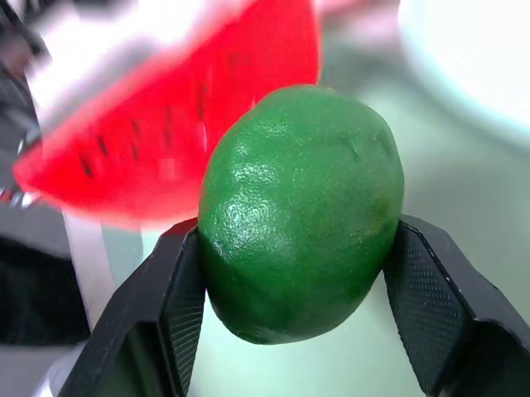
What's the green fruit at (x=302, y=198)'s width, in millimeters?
Around 48 millimeters

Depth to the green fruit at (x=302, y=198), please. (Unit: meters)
Around 0.070 meters

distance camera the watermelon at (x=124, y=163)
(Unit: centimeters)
Around 14.9 centimeters

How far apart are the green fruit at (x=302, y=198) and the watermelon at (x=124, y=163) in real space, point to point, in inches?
Around 4.2 inches

